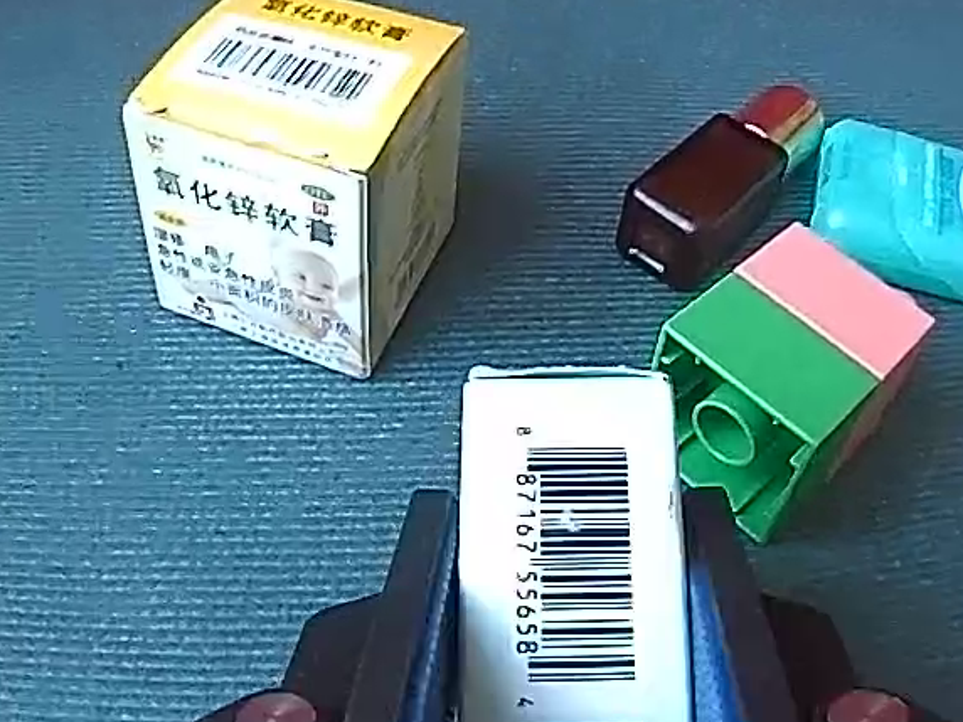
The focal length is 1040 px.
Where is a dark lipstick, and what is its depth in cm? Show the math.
Pixel: (719, 182)
Edges: (677, 144), (770, 213)
Size in pixels = √((770 − 677)² + (213 − 144)²) = 116 px
True size ≈ 2.4 cm
Distance = focal length × true size / size in pixels = 1040 × 2.4 / 116 = 21.5 cm
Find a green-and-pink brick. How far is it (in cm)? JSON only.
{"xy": [795, 367], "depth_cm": 15.8}
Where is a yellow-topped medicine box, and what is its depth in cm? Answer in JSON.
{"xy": [290, 174], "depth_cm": 15.7}
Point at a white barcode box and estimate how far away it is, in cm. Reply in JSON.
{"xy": [571, 648], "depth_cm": 9.8}
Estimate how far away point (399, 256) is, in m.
0.18
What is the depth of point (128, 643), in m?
0.14
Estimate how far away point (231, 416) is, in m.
0.18
